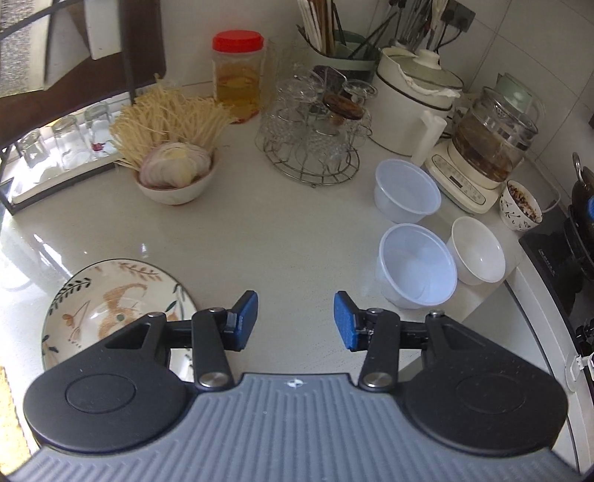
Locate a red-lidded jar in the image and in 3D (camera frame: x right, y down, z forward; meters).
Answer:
[238,74], at (-0.103, -0.279, 0.427)

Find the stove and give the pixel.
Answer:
[571,237]

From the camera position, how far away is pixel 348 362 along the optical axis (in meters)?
0.28

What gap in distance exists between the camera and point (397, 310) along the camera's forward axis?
0.33 meters

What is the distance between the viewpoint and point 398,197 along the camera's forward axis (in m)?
0.45

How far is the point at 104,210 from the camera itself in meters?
0.34

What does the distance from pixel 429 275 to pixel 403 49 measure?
1.616 ft

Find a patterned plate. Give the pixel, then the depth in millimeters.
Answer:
[111,297], 244 millimeters

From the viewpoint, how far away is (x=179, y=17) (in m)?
0.35

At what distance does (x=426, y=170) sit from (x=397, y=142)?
0.276 feet

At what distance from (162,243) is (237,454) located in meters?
0.33

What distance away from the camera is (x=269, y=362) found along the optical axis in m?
0.27

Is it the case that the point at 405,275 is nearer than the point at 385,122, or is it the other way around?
the point at 405,275

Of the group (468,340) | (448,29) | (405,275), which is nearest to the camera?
(468,340)

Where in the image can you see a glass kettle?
[490,148]

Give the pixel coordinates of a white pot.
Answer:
(411, 108)

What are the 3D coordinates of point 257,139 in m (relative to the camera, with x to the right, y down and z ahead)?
(-0.070, -0.166, 0.474)

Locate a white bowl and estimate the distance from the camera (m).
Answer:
[477, 254], 0.401 m

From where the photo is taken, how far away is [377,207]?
43.0 centimetres

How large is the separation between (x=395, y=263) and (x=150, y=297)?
1.024 feet

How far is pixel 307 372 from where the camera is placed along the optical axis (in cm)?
27.2

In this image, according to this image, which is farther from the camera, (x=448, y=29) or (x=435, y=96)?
(x=448, y=29)

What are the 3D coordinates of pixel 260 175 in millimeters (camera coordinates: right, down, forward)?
(-56, -90, 424)
